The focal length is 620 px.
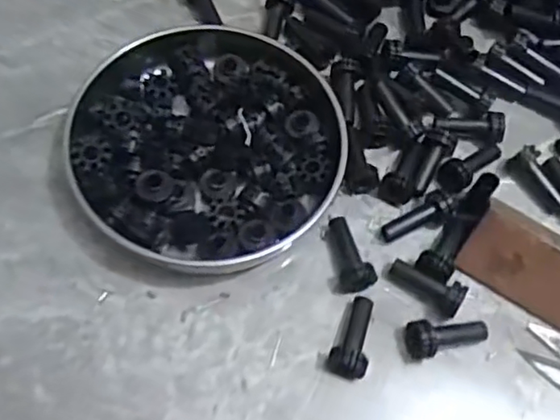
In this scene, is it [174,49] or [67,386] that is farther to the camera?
[174,49]

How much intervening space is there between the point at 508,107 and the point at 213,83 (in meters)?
0.175

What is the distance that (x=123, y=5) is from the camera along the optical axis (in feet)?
1.235

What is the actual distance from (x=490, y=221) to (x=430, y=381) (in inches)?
3.25

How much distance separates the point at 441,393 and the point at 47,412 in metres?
0.181

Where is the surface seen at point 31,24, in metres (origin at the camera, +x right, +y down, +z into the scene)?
(-0.147, -0.109, 0.358)

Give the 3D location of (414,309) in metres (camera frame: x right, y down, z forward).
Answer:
(0.067, 0.049, 0.310)

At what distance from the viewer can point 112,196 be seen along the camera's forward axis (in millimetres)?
295

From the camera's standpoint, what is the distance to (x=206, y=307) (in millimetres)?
302

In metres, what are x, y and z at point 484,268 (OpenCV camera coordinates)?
(0.103, 0.029, 0.314)

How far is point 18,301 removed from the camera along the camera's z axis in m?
0.292

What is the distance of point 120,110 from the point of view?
0.316 m

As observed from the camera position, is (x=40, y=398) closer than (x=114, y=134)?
Yes

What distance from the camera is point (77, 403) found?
0.280 m

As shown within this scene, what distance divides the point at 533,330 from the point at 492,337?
0.071 feet

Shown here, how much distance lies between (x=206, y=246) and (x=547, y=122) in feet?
0.705

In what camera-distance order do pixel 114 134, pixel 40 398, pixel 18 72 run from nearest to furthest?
pixel 40 398, pixel 114 134, pixel 18 72

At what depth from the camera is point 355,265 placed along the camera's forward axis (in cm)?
30.0

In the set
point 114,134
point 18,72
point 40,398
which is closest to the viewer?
point 40,398

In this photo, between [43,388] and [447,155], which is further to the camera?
[447,155]

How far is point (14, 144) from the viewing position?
331mm

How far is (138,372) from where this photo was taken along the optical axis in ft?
0.945

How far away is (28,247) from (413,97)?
222mm
